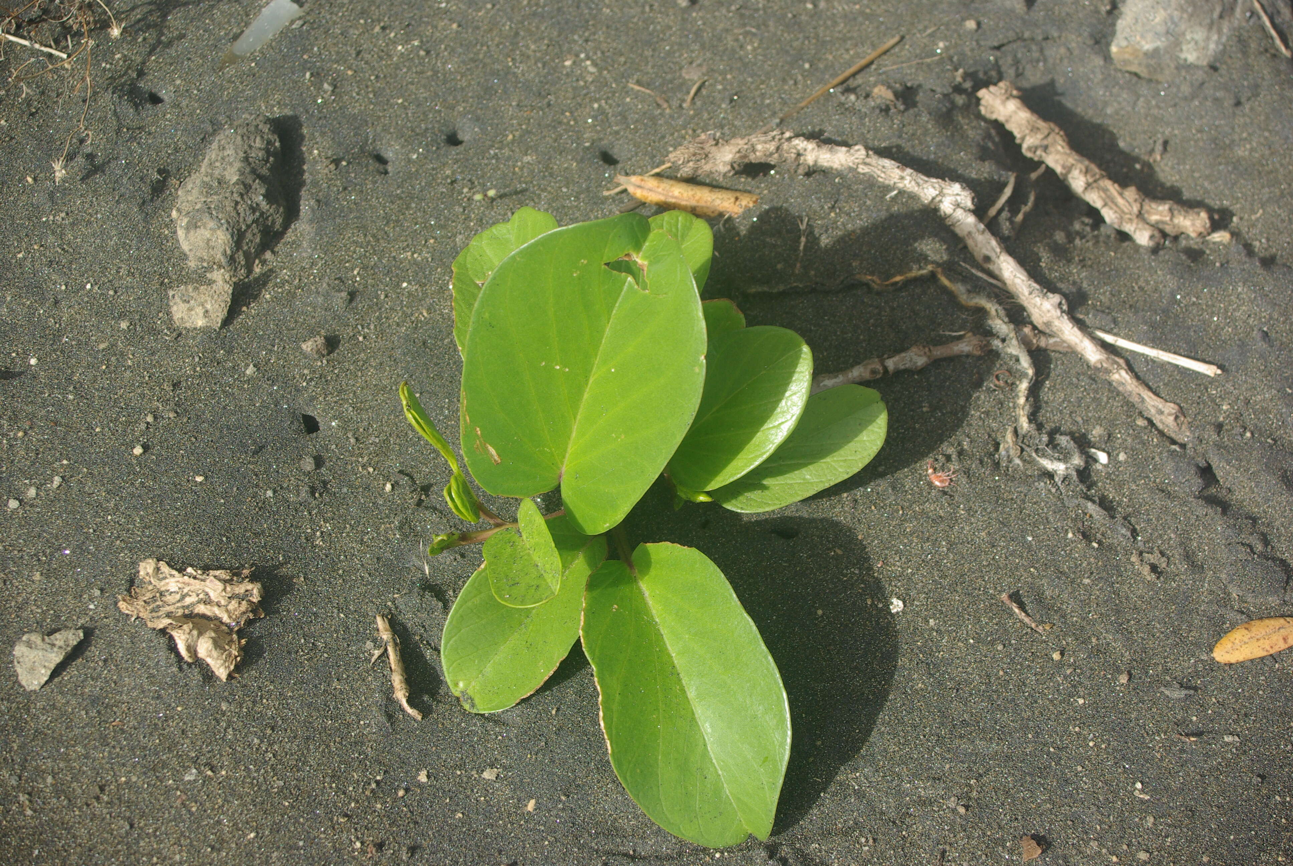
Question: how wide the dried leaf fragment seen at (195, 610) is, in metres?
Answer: 0.034 metres

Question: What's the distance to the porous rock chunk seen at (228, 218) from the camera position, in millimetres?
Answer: 297 millimetres

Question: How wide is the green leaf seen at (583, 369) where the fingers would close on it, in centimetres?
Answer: 7.5 centimetres

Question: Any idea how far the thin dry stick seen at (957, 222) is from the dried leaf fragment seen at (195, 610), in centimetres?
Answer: 27.3 centimetres

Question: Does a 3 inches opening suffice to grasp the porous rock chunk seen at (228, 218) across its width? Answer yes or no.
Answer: yes

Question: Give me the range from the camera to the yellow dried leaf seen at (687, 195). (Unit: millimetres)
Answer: 307 millimetres

